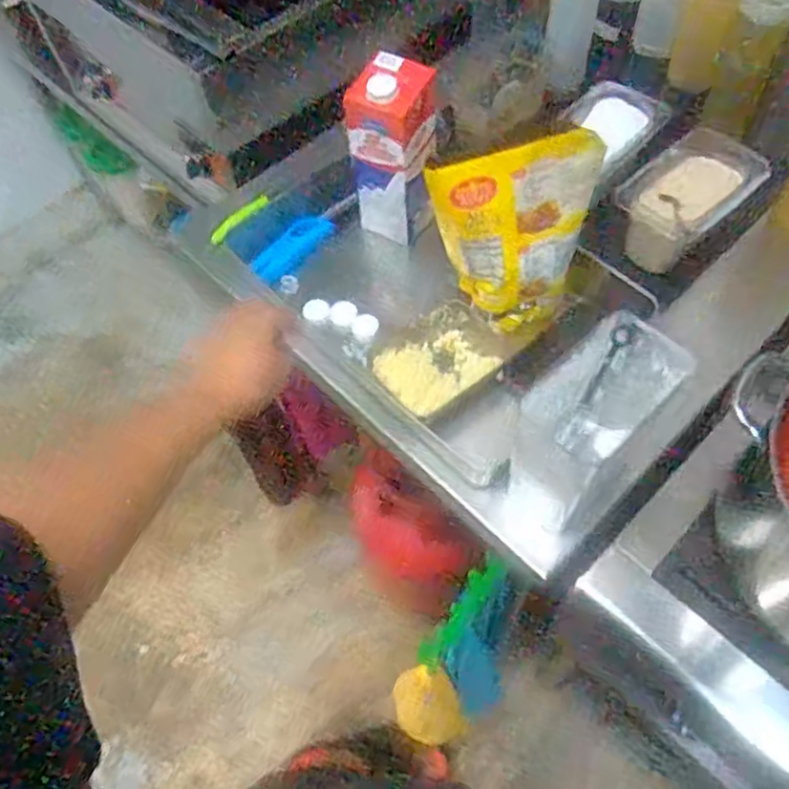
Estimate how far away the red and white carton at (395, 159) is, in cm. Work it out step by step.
Edges: (389, 51), (389, 239)
Real size: about 21.8 cm
Size in pixels = 239 - 51 = 188 px
Focal length: about 690 px
Distance from the camera = focal length * real size / size in pixels = 690 * 21.8 / 188 = 80.0 cm
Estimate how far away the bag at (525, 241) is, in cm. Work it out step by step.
Edges: (430, 202), (604, 154)
Real size: about 18.2 cm
Size in pixels = sqrt((604 - 430)^2 + (202 - 154)^2) = 180 px
Distance from the camera = focal length * real size / size in pixels = 690 * 18.2 / 180 = 69.8 cm
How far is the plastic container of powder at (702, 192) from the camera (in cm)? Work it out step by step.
Edges: (624, 254), (744, 144)
Real size: about 19.0 cm
Size in pixels = sqrt((744 - 624)^2 + (254 - 144)^2) = 163 px
Distance from the camera = focal length * real size / size in pixels = 690 * 19.0 / 163 = 80.4 cm
